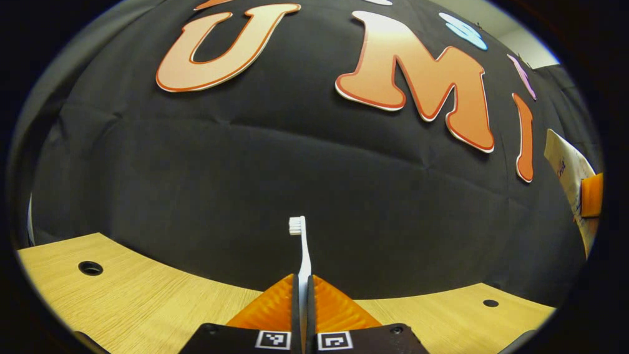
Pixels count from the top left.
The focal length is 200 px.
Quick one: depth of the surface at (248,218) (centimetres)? Roughly 29.8 centimetres.
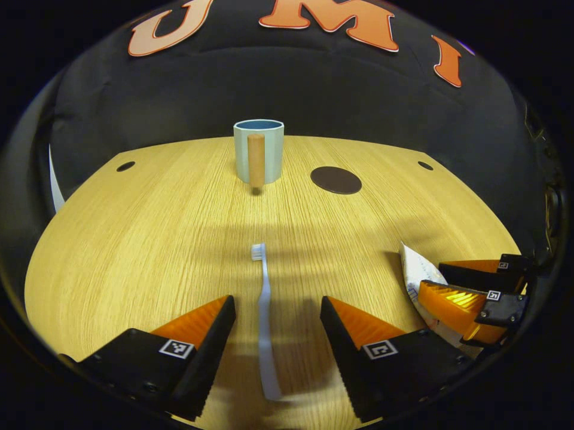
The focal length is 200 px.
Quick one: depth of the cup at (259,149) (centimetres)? Roughly 21.4 centimetres.
